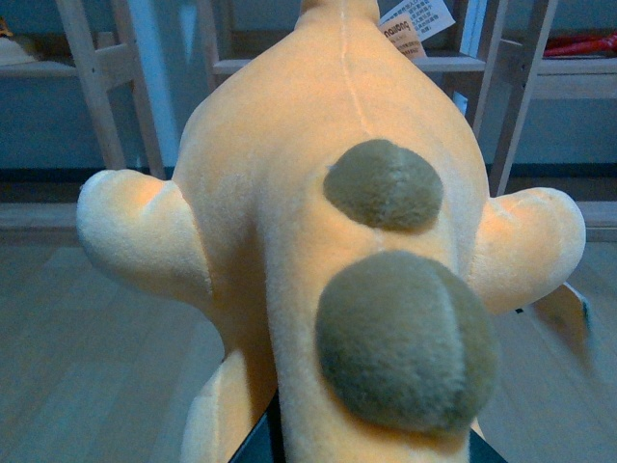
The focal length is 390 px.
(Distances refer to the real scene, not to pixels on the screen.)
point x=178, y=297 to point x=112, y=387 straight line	0.726m
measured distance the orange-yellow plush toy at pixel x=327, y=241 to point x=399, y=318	0.018m
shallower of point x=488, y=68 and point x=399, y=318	Point x=399, y=318
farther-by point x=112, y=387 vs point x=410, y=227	0.654m
